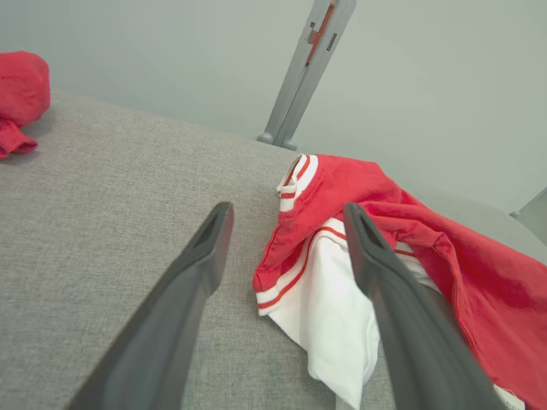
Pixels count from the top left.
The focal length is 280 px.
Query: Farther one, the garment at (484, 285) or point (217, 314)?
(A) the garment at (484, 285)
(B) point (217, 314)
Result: A
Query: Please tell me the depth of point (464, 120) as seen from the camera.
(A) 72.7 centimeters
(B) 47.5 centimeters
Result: A
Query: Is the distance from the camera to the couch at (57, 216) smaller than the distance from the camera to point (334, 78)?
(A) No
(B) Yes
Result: B
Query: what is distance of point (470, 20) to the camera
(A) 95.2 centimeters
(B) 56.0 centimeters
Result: B
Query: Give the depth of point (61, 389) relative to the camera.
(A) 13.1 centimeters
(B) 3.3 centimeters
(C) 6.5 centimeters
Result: A
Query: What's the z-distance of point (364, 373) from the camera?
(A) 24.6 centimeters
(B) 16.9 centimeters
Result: B
